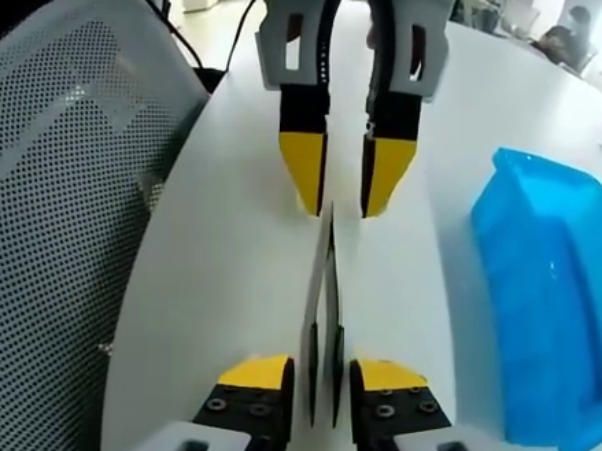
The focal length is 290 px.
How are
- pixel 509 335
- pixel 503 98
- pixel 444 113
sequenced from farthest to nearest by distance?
pixel 503 98 > pixel 444 113 > pixel 509 335

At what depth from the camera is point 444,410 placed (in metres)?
0.105

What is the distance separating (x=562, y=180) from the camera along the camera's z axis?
0.449ft

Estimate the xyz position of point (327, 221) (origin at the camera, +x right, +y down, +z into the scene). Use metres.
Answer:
(0.015, -0.002, 0.168)

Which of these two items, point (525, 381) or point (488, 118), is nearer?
point (525, 381)

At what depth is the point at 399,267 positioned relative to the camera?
151 millimetres

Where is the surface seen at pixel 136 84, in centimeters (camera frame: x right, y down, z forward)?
(-13.0, -10.9, 18.1)

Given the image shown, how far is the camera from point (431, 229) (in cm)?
16.6

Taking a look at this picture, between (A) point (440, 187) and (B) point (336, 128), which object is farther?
(B) point (336, 128)

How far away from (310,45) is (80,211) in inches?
6.43

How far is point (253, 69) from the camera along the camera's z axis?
0.282 m

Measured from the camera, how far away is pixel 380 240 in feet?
0.527

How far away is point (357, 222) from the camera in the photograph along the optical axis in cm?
16.7

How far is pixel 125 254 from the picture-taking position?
17.6 centimetres

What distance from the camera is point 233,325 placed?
0.433 feet

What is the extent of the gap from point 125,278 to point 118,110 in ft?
0.393

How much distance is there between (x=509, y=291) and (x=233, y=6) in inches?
168.17

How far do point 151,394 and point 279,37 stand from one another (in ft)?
0.564

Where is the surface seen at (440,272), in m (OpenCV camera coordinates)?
(0.079, 0.026, 0.149)

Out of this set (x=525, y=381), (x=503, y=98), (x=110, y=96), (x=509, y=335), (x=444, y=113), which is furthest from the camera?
(x=503, y=98)

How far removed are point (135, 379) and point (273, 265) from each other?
96 mm

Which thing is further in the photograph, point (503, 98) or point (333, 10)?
point (503, 98)

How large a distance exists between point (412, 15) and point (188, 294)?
169 millimetres
